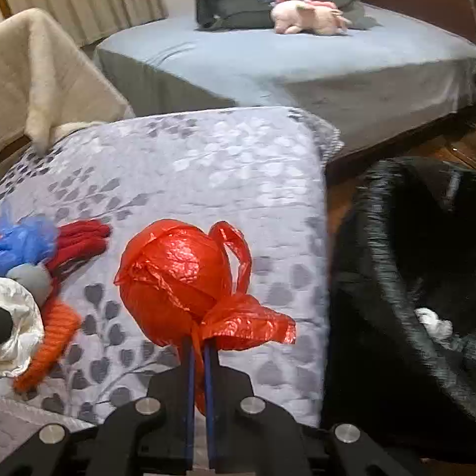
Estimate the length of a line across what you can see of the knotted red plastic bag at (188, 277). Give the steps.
True size ~ 6.4 cm
Edges: (150, 224), (240, 350)
Apparent size = sqrt((240 - 150)**2 + (350 - 224)**2) = 155 px
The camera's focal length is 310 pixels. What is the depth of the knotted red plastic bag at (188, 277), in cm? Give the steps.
Depth = focal length * true size / apparent size = 310 * 6.4 / 155 = 12.8 cm
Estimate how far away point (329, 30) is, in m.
0.82
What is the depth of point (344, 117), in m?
0.74
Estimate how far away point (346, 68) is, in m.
0.65
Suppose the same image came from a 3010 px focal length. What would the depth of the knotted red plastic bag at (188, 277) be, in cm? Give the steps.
Depth = focal length * true size / apparent size = 3010 * 6.4 / 155 = 124.3 cm
